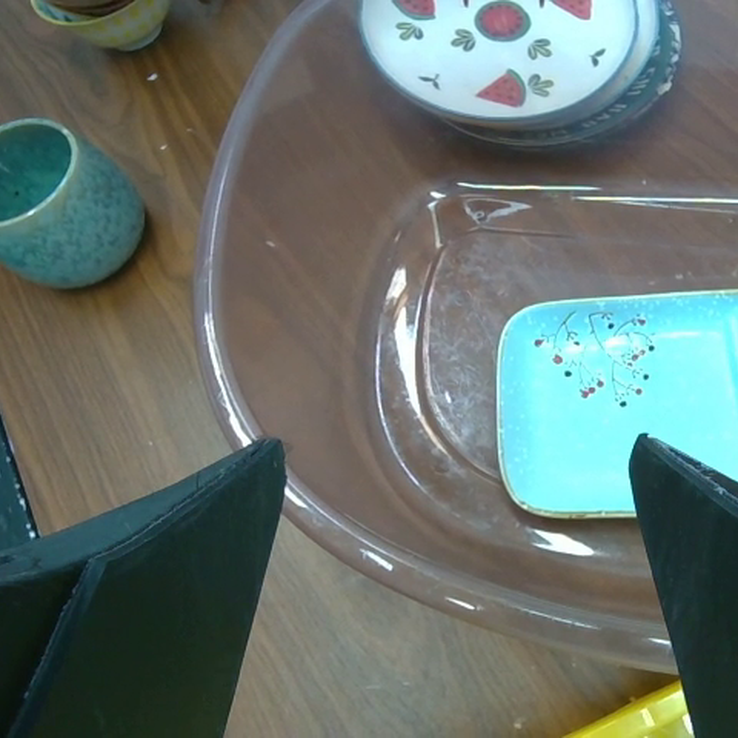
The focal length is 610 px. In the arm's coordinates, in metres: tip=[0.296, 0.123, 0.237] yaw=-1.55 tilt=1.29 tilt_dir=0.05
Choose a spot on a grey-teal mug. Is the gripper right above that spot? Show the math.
Grey-teal mug: at (54, 242)
Where the gripper would land: (498, 560)
Gap right in the picture ≈ -0.289 m
Gap up in the picture ≈ 0.198 m
Picture right, in the arm's axes = (cos(yaw), sin(yaw)) = (cos(-1.55), sin(-1.55)) = (0.021, -1.000)
Picture up, in the arm's axes = (-sin(yaw), cos(yaw)) = (1.000, 0.021)
Move = gap right · picture right + gap up · picture up = -0.289 · (0.021, -1.000) + 0.198 · (1.000, 0.021) = (0.192, 0.293) m
Target = tip + move = (0.296, 0.123) + (0.192, 0.293) = (0.488, 0.416) m
Distance to move = √(0.192² + 0.293²) = 0.350 m
Lined up (within 0.02 m)? 0.350 ≥ 0.02, so no
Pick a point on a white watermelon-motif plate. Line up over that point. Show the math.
White watermelon-motif plate: at (477, 60)
Where the gripper would land: (498, 560)
Gap right in the picture ≈ -0.007 m
Gap up in the picture ≈ 0.359 m
Picture right, in the arm's axes = (cos(yaw), sin(yaw)) = (cos(-1.55), sin(-1.55)) = (0.021, -1.000)
Picture up, in the arm's axes = (-sin(yaw), cos(yaw)) = (1.000, 0.021)
Move = gap right · picture right + gap up · picture up = -0.007 · (0.021, -1.000) + 0.359 · (1.000, 0.021) = (0.359, 0.015) m
Target = tip + move = (0.296, 0.123) + (0.359, 0.015) = (0.655, 0.138) m
Distance to move = √(0.359² + 0.015²) = 0.359 m
Already lined up (within 0.02 m)? 0.359 ≥ 0.02, so no
